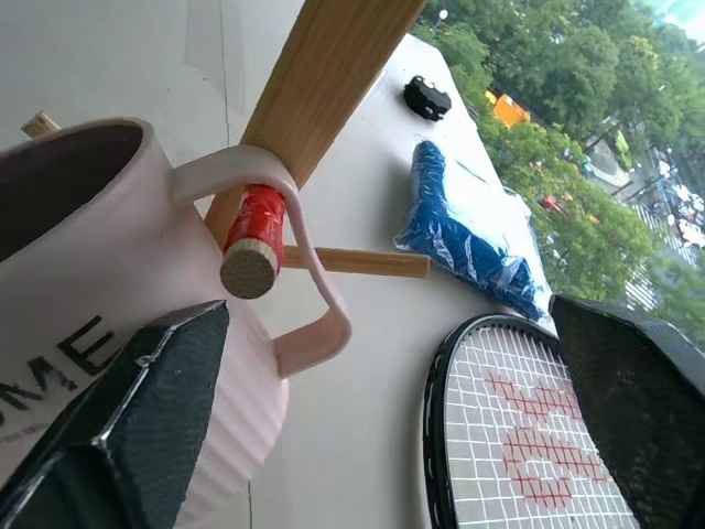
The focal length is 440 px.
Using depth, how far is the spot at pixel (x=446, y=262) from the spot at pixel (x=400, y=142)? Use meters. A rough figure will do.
Around 0.21 meters, point to point.
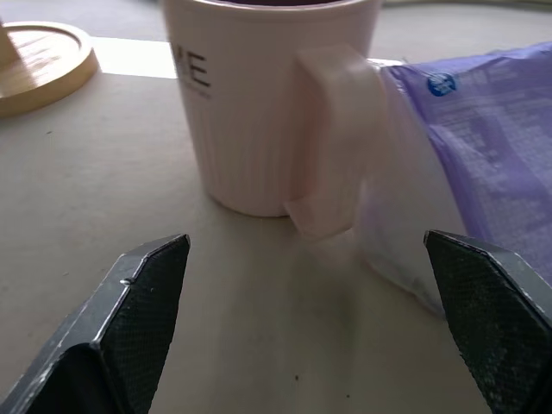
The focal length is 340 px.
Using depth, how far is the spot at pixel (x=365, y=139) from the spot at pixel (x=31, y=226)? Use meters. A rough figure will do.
Around 0.15 meters, point to point.
